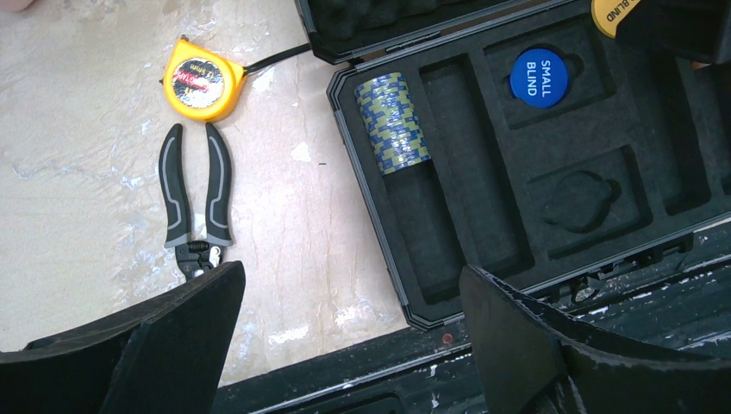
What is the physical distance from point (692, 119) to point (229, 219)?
0.390 meters

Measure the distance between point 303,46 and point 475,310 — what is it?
27.7 cm

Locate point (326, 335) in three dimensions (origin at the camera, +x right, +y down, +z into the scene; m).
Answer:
(-0.040, 0.116, 0.339)

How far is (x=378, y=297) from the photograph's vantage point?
13.39 inches

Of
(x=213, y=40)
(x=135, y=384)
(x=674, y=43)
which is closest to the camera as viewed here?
(x=135, y=384)

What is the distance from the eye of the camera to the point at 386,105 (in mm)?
265

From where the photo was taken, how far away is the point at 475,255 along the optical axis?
28.9 centimetres

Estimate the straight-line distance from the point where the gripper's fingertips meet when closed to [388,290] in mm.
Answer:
200

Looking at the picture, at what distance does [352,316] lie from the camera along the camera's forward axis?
340mm

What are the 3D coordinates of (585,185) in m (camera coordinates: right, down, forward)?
(0.181, -0.019, 0.309)

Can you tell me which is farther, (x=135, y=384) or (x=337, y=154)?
(x=337, y=154)

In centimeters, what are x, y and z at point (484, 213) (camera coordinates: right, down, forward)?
(9.4, 0.4, 30.7)

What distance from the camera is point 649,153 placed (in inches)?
11.48

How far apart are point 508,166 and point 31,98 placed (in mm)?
395

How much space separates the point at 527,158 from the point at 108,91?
0.350 metres

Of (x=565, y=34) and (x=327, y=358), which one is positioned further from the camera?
(x=327, y=358)

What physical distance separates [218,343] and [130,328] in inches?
1.77

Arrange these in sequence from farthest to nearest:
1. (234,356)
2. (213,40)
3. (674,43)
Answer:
(234,356) → (213,40) → (674,43)

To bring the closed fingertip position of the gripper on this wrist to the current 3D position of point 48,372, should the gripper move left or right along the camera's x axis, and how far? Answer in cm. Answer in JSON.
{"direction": "left", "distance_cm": 4.3}

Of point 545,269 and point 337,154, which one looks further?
point 337,154

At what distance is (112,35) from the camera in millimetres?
310

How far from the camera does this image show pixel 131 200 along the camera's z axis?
0.319m

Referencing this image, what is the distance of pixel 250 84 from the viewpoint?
0.320 m

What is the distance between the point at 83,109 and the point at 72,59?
0.042 meters

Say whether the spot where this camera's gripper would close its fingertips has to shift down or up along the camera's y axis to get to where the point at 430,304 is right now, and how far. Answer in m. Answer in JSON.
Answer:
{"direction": "down", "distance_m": 0.051}

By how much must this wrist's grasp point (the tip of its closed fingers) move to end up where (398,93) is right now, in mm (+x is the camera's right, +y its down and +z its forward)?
(28, -107, 119)

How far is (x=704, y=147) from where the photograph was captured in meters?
0.294
